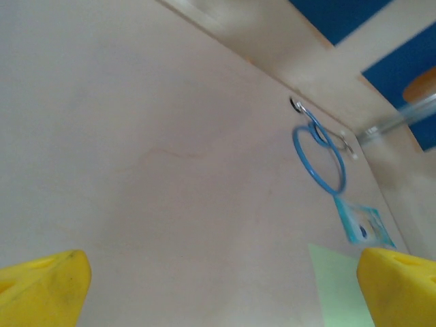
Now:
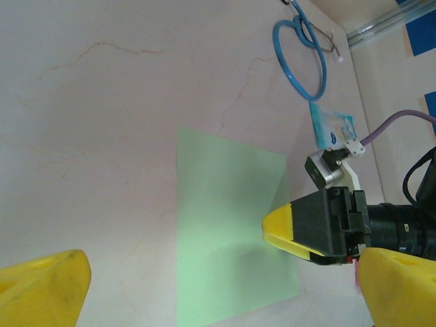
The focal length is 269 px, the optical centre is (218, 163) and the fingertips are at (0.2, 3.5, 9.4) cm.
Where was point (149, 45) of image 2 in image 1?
[193, 150]
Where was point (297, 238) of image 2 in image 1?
out of view
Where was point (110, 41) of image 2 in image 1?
[163, 148]
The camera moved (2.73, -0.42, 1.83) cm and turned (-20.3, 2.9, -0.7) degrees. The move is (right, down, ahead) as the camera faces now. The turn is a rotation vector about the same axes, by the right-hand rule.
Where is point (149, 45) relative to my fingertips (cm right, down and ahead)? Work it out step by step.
Same point in image 1: (193, 150)
Lens distortion: small
Without the rotation = (193, 150) rotated by (20.3, -2.9, 0.7) degrees = (177, 48)
Disparity in x = 177 - 149 = 28 px
Pixels from centre = 177 - 218 = -41 px
Depth = (focal length × move right - pixels from centre × move ahead) / disparity = (269 × 2.73 - (-41) × 1.83) / 28 = (734.37 - (-75.03)) / 28 = 809.4 / 28 = 28.9 cm
Right of the camera ≈ -7.5 cm
Down from the camera ≈ -12.8 cm
From the fingertips = (right, down, depth) - fingertips = (-7.5, -12.8, 28.9) - (0.2, 3.5, 9.4) = (-7.7, -16.3, 19.5) cm
Would the fingertips close on that exact spot? no
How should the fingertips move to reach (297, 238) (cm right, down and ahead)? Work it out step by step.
Same point in image 1: out of view, so can't triangulate
Depth by eye ≈ 24.2 cm
Right of the camera ≈ 7.2 cm
Down from the camera ≈ 6.9 cm
From the fingertips = (right, down, depth) - fingertips = (7.2, 6.9, 24.2) - (0.2, 3.5, 9.4) = (7.0, 3.4, 14.8) cm
Would the fingertips close on that exact spot? no
